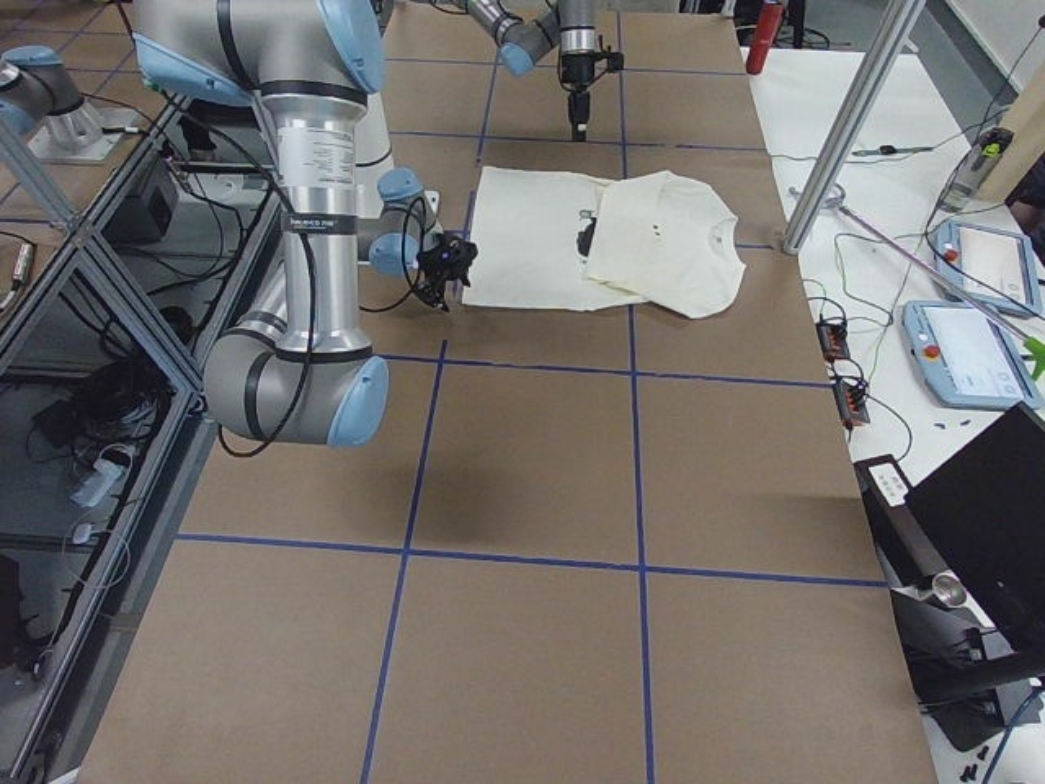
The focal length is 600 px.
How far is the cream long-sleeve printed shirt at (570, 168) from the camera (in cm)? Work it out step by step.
Physical span: about 52.0 cm
Edges: (472, 167), (668, 170)
Span in pixels = sqrt((668 - 472)^2 + (170 - 167)^2) = 196 px
Depth = focal length * physical span / span in pixels = 600 * 52.0 / 196 = 159.2 cm
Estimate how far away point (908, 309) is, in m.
1.45
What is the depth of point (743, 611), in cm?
96.9
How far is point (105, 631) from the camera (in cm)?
174.9
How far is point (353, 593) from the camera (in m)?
0.98
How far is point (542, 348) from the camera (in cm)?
127.5
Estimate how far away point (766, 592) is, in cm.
98.7
